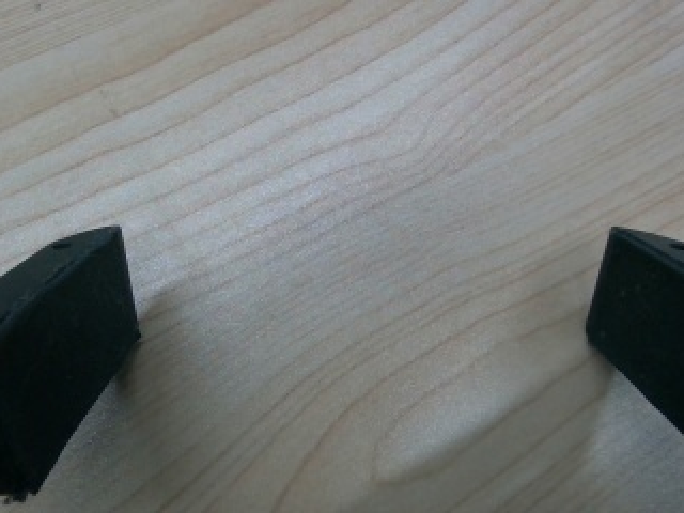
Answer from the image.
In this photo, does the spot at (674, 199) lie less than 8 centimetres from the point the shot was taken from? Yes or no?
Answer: no
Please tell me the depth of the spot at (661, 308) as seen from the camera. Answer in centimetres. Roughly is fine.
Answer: 7
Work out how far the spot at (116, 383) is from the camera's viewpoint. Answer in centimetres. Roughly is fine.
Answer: 9
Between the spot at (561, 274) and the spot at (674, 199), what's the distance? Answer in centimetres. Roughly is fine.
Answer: 4
